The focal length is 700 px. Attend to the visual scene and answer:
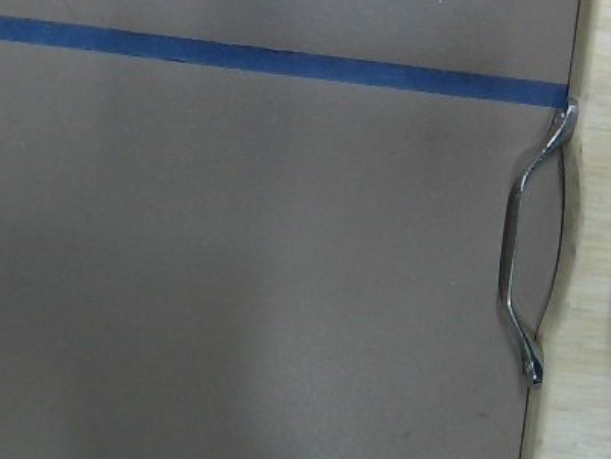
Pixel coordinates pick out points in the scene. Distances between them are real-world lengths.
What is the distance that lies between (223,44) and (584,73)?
0.482 ft

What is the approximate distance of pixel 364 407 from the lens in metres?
0.309

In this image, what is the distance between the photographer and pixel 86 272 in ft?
0.985

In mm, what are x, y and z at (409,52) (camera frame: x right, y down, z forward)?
(43, -74, 294)

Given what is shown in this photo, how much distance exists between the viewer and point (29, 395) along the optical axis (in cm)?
30.5

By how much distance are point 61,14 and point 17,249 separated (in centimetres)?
10.1

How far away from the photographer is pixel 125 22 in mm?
290

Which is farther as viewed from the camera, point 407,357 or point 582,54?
point 407,357

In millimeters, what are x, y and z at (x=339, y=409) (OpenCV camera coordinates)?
(14, 78, 309)

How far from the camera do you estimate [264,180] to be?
29.8cm

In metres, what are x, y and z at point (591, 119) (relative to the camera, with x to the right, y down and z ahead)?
(0.114, -0.044, 0.284)

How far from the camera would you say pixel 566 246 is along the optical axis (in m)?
0.297

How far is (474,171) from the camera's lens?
0.300 meters

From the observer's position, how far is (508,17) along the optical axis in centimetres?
29.4

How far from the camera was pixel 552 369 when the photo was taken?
0.967ft

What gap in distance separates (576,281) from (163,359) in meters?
0.175

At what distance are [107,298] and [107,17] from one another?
119 millimetres

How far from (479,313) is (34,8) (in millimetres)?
228

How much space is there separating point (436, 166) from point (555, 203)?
0.172ft
